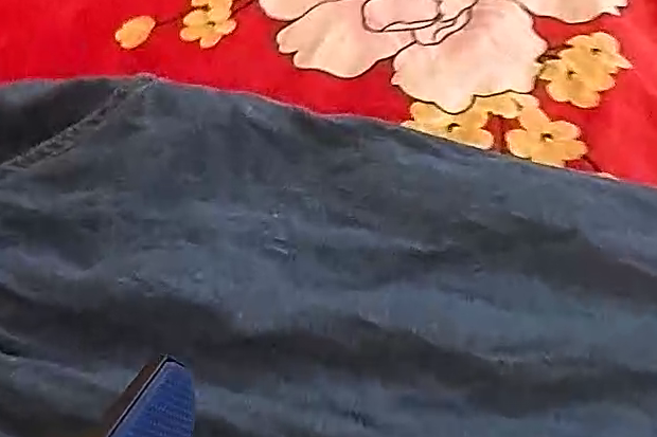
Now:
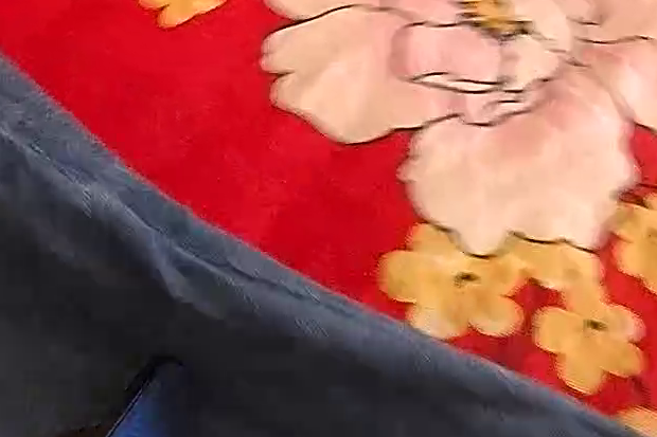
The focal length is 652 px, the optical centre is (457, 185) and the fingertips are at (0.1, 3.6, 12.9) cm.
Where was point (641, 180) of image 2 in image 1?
[550, 46]
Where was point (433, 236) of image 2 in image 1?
[425, 108]
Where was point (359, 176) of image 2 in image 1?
[366, 91]
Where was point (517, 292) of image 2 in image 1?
[488, 124]
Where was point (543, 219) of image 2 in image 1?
[491, 83]
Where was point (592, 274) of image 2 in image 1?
[535, 105]
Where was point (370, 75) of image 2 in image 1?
[352, 37]
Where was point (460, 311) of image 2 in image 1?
[455, 144]
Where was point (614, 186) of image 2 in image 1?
[533, 54]
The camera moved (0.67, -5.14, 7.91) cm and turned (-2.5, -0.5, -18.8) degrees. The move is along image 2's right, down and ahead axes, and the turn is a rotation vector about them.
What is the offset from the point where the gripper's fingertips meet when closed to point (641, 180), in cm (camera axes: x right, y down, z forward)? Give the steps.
Match in image 1: (550, 46)
Lens distortion: small
Without the rotation = (550, 46) rotated by (2.5, 0.5, 18.8) degrees = (602, 55)
Shift in y = 55 - 180 = -125 px
Pixels from centre = 55 - 185 = -130 px
Depth = (focal length · move down - pixels from centre · move ahead) / shift = (652 · (-5.14) - (-130) · 7.91) / (-125) = (-3351.28 - (-1028.3)) / (-125) = -2322.98 / (-125) = 18.6 cm
Right of the camera ≈ 5.4 cm
Down from the camera ≈ -0.2 cm
Offset = (right, down, depth) - fingertips = (5.4, -0.2, 18.6) - (0.1, 3.6, 12.9) = (5.3, -3.8, 5.7) cm
Between the fingers? no
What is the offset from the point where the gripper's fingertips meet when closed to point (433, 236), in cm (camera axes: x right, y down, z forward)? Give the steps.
Match in image 1: (425, 108)
Lens distortion: small
Without the rotation = (425, 108) rotated by (2.5, 0.5, 18.8) degrees = (462, 74)
Shift in y = 74 - 236 = -162 px
Pixels from centre = 74 - 185 = -111 px
Depth = (focal length · move down - pixels from centre · move ahead) / shift = (652 · (-5.14) - (-111) · 7.91) / (-162) = (-3351.28 - (-878.01)) / (-162) = -2473.27 / (-162) = 15.3 cm
Right of the camera = (x - centre x) · depth / focal length = (433 - 457) · 15.3 / 652 = -0.6 cm
Down from the camera = (y - centre y) · depth / focal length = (236 - 185) · 15.3 / 652 = 1.2 cm
Offset = (right, down, depth) - fingertips = (-0.6, 1.2, 15.3) - (0.1, 3.6, 12.9) = (-0.7, -2.4, 2.4) cm
Between the fingers? no
